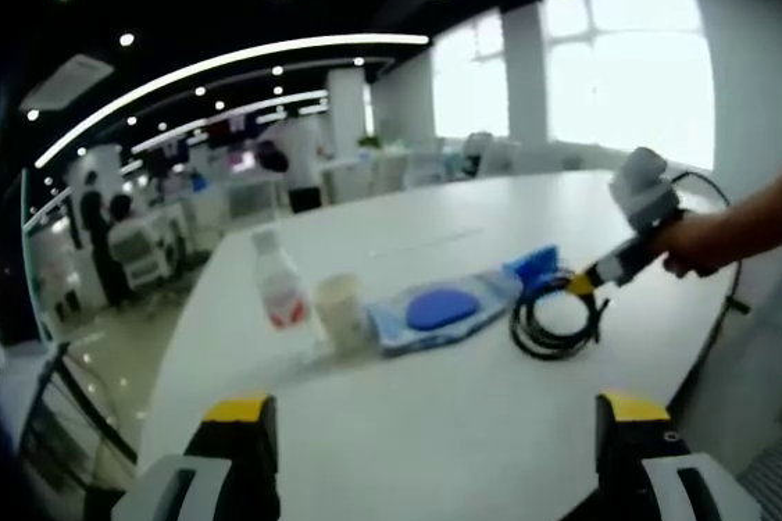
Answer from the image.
1. What is the longest measurement of the paper cup?
About 0.098m
2. What's the z-distance of the plastic bottle from the camera?
About 0.293m
